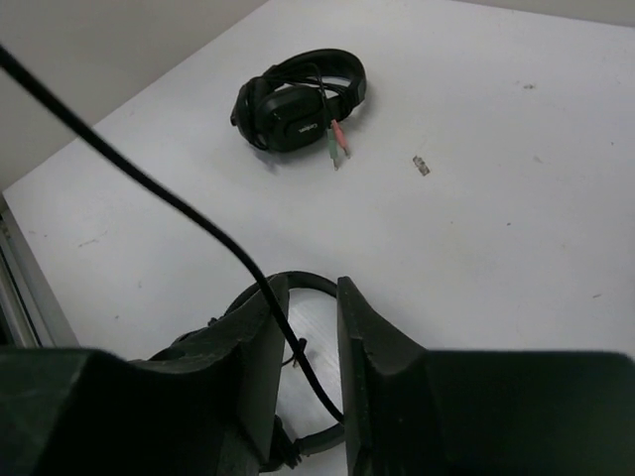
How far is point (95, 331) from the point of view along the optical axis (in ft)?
1.345

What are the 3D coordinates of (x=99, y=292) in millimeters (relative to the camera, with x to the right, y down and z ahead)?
(-259, 65, 441)

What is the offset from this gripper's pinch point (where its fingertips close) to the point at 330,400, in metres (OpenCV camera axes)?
(0.010, 0.111, 0.156)

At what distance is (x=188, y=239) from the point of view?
17.78 inches

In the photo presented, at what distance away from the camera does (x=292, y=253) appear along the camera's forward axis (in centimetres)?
40.0

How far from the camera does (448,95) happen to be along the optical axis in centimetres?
47.8

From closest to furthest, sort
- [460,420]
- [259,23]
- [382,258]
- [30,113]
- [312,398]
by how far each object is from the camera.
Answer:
1. [460,420]
2. [312,398]
3. [382,258]
4. [30,113]
5. [259,23]

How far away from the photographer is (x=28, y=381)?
1.26 inches

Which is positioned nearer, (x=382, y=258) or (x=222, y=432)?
(x=222, y=432)

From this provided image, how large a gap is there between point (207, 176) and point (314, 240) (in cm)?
19.6

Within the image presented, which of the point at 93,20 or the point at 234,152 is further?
the point at 93,20

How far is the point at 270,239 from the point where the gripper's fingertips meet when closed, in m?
0.276

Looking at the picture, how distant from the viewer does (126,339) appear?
39.3cm

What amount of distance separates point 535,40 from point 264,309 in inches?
21.79

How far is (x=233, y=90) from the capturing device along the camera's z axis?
617 mm

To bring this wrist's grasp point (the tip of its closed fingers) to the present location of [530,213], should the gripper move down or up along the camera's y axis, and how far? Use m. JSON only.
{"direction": "up", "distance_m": 0.039}

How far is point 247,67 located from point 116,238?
1.154 ft

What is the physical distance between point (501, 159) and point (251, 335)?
38.3cm

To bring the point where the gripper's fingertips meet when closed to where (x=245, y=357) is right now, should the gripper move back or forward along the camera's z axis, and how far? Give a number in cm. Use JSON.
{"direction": "back", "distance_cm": 7.0}

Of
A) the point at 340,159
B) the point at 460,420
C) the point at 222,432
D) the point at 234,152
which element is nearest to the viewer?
the point at 460,420

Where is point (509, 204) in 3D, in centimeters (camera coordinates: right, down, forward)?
(17.3, -2.9, 36.6)

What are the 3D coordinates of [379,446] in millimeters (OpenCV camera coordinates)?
(8, 33, 60)

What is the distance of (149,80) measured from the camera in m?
0.705

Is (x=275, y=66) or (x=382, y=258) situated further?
(x=275, y=66)

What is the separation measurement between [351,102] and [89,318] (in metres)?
0.385

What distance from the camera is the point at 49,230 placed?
1.752 ft
